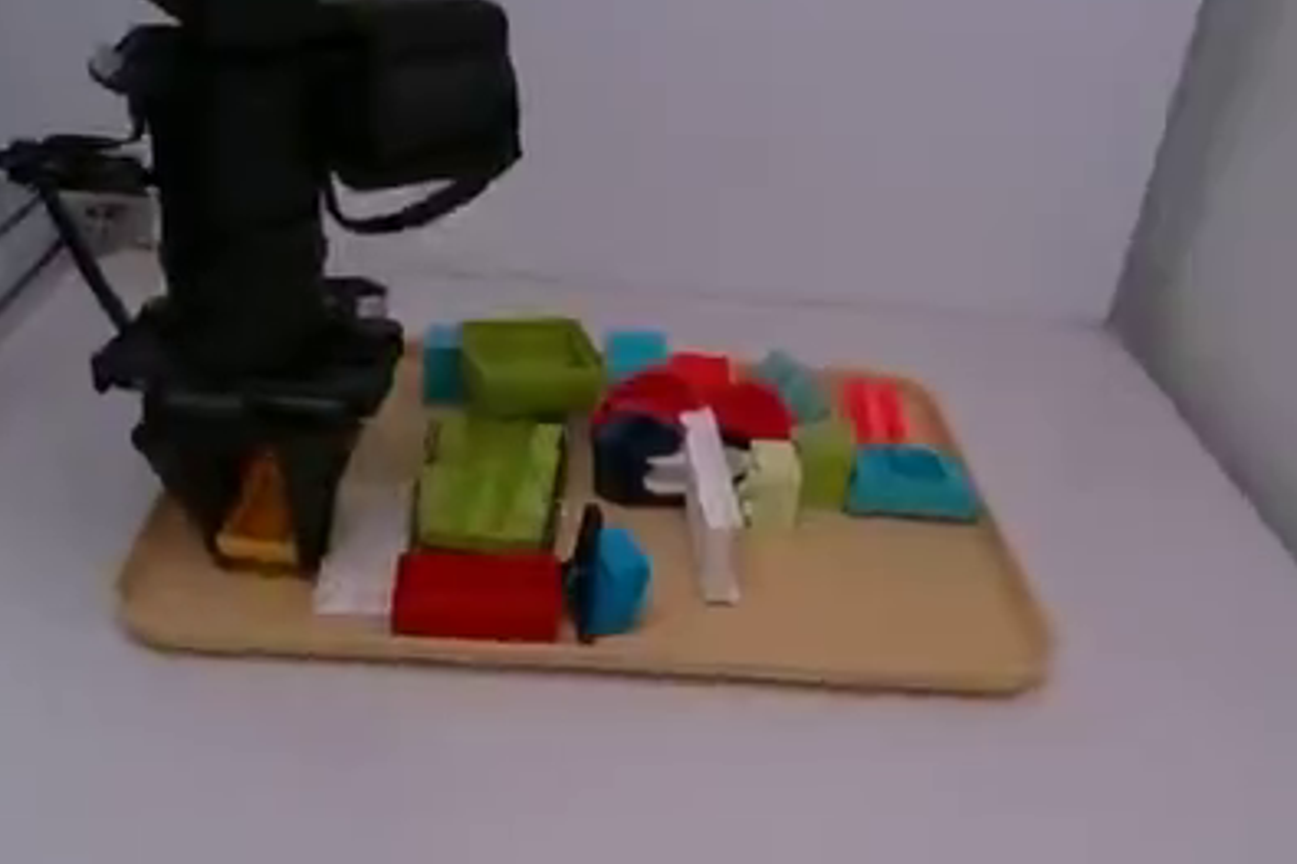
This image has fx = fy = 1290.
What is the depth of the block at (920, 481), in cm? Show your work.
Actual span ≈ 5.7 cm
Opposite edges: (856, 477), (974, 486)
Apparent span = √((974 − 856)² + (486 − 477)²) = 118 px
Distance = focal length × actual span / apparent span = 1290 × 5.7 / 118 = 62.3 cm
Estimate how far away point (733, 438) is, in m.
0.606
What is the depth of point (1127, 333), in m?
0.857
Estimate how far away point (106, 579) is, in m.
0.521
